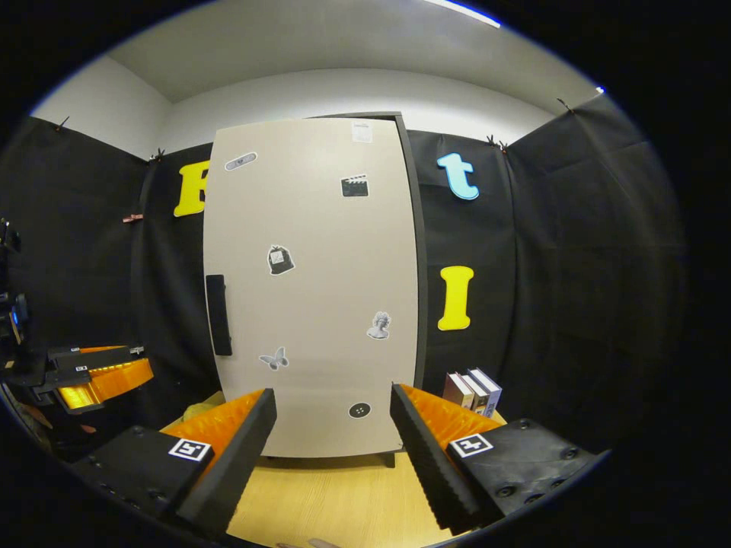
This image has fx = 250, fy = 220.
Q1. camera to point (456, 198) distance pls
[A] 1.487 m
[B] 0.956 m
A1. [B]

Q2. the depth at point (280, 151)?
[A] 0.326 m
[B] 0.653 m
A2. [A]

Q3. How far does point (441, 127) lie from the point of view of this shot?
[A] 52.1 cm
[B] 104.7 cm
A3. [B]

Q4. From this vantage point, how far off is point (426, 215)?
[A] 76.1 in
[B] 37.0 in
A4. [B]

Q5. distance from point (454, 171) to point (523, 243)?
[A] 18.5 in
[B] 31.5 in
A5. [A]

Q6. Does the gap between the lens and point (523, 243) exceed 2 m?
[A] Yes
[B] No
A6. [B]

